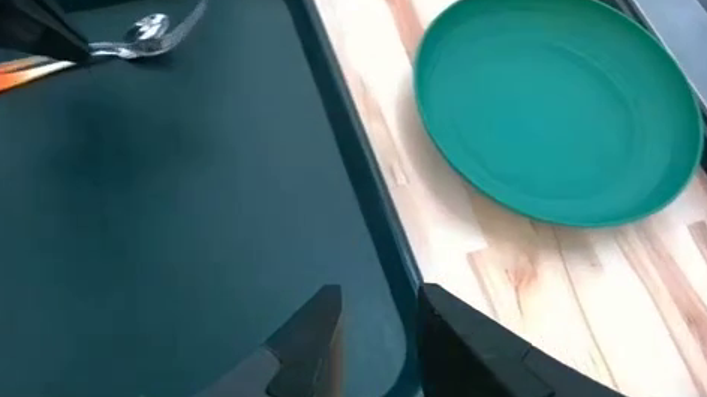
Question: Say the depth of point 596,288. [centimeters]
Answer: about 39.9 cm

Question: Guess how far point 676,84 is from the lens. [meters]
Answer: about 0.463 m

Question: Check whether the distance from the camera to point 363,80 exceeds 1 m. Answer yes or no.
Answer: no

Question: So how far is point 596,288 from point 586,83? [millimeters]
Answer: about 207 mm

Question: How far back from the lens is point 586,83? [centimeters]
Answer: about 48.7 cm

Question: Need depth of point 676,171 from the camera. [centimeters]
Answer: about 42.5 cm

